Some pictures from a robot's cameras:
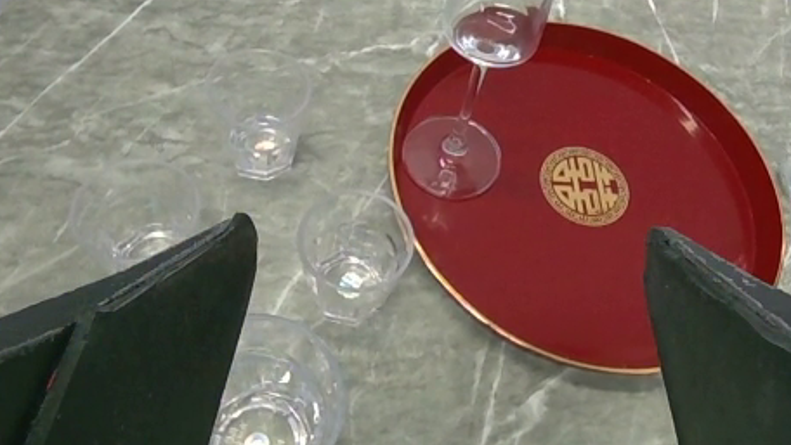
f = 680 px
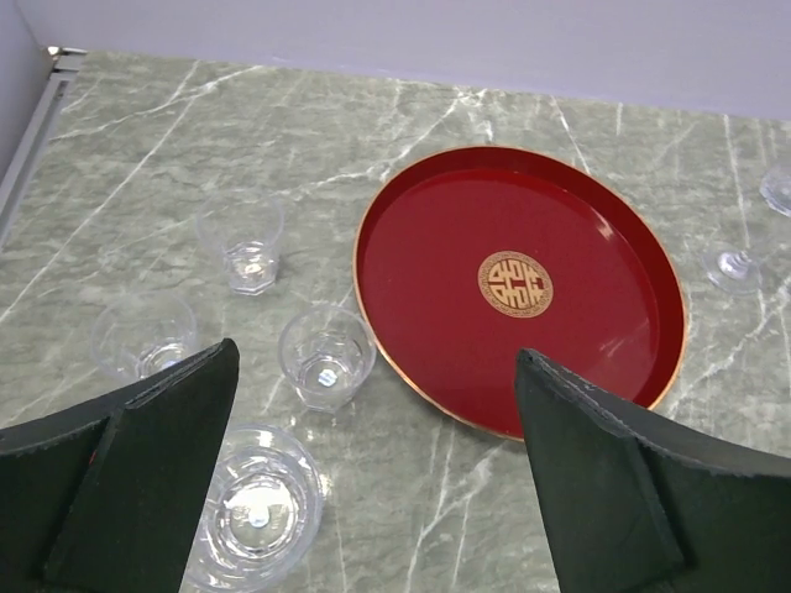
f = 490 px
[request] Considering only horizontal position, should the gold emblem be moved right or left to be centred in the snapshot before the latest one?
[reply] Left.
